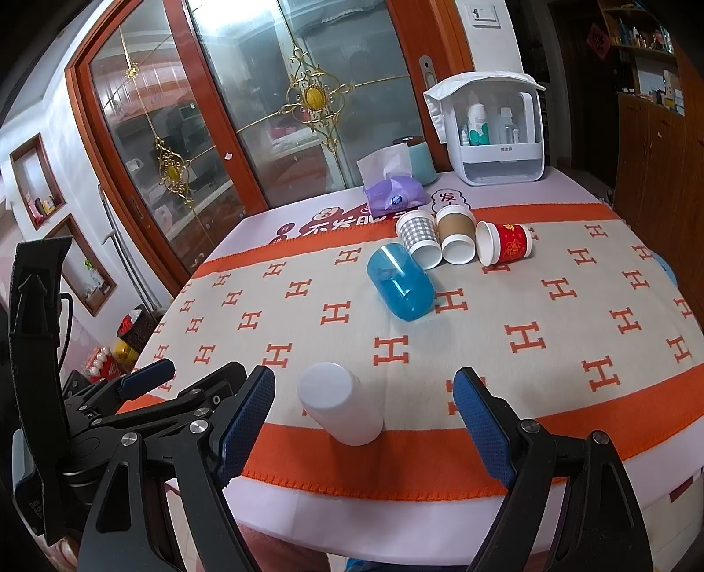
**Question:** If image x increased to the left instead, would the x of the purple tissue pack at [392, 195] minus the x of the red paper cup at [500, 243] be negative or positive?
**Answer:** Positive

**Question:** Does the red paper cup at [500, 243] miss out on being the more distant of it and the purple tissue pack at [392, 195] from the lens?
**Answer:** Yes

